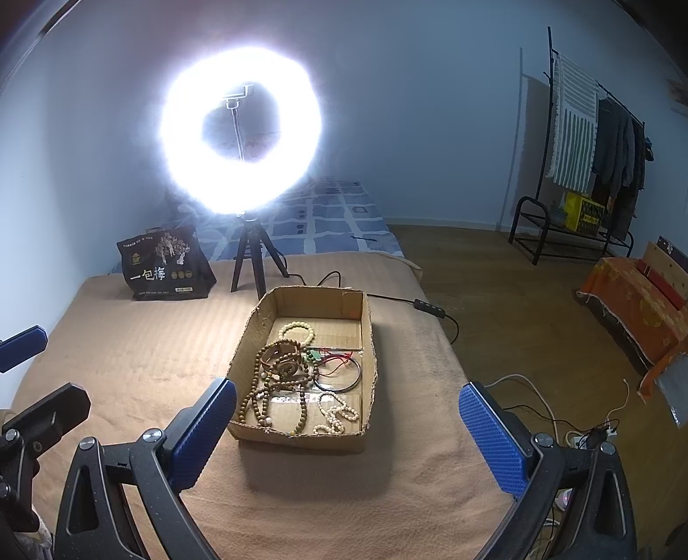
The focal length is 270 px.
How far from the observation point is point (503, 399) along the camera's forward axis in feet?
2.165

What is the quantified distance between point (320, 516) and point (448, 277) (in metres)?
1.252

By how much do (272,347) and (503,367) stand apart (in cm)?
78.6

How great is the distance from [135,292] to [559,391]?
1.320 metres

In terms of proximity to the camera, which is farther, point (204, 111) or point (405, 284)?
point (405, 284)

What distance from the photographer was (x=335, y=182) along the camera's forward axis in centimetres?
156.4

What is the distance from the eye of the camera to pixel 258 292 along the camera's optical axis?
503 millimetres

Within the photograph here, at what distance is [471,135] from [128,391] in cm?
211.1

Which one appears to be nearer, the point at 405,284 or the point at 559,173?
the point at 405,284

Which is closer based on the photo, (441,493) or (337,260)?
(441,493)

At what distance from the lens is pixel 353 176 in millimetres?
1686

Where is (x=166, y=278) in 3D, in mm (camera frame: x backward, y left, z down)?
(-518, 405, -12)

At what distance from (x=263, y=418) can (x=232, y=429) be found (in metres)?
0.049

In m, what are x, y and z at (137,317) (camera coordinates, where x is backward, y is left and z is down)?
(-0.473, 0.466, 0.074)

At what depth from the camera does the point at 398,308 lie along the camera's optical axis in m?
0.518

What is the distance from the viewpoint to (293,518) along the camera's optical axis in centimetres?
19.9

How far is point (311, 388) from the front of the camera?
0.352 m

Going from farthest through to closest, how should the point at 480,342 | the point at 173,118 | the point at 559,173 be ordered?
the point at 559,173 > the point at 480,342 > the point at 173,118

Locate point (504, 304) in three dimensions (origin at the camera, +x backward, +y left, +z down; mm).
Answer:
(-1086, -742, 102)

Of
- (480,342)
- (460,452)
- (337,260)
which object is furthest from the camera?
(480,342)

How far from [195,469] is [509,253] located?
6.232 ft

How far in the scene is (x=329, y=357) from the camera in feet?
1.309

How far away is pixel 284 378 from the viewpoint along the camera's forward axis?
0.365 metres
